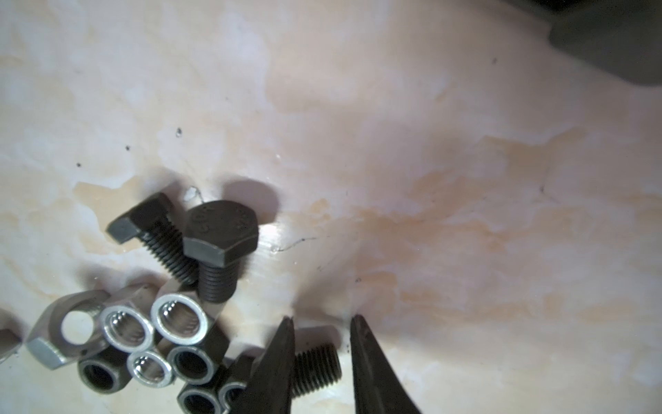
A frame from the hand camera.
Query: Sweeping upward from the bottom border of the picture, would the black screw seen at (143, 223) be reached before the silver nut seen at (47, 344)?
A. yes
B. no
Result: B. no
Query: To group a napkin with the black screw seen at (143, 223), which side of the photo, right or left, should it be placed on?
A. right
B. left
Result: B. left
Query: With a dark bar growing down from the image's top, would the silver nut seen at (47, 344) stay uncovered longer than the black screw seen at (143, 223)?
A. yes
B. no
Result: A. yes
